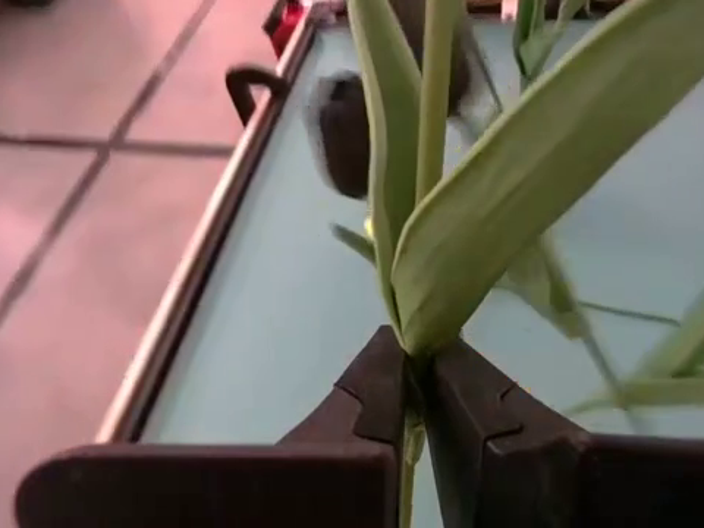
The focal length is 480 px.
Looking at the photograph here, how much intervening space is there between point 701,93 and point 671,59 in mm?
617

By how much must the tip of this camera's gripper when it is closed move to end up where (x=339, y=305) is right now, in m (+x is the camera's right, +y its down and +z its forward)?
(-0.026, 0.023, 0.376)

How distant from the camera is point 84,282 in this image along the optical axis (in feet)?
5.55

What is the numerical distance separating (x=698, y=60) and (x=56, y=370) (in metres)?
1.79

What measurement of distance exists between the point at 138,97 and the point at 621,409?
94.20 inches

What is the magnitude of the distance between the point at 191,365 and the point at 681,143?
579mm

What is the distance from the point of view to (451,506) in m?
0.07

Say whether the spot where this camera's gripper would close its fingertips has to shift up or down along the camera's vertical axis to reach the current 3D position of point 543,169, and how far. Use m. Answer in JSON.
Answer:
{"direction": "up", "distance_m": 0.037}

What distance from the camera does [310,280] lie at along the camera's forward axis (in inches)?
19.98

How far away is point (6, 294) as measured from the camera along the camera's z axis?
173.1 centimetres

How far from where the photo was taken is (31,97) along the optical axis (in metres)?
2.40

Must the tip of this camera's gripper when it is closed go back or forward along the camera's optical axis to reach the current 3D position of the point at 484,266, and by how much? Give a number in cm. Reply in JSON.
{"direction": "back", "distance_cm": 1.9}

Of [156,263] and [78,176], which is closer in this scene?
[156,263]

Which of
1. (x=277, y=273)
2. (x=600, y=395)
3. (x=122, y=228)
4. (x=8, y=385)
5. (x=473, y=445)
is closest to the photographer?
(x=473, y=445)

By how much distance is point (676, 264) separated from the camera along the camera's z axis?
441mm

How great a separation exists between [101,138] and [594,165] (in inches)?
94.56

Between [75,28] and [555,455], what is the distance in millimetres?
3365

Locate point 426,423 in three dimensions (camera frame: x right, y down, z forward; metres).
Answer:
(0.014, 0.030, 0.089)

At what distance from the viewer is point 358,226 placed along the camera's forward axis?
534 mm

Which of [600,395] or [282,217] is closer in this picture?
[600,395]

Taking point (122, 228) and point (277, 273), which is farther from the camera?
point (122, 228)

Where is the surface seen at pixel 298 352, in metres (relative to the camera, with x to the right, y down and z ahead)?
(-0.052, 0.087, 0.467)

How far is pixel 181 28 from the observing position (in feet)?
8.26

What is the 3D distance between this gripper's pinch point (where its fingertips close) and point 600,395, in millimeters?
357

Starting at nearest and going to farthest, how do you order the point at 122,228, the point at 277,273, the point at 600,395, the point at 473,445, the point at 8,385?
the point at 473,445 → the point at 600,395 → the point at 277,273 → the point at 8,385 → the point at 122,228

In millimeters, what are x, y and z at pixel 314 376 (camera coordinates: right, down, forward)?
(-35, 106, 451)

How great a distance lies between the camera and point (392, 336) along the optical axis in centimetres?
9.6
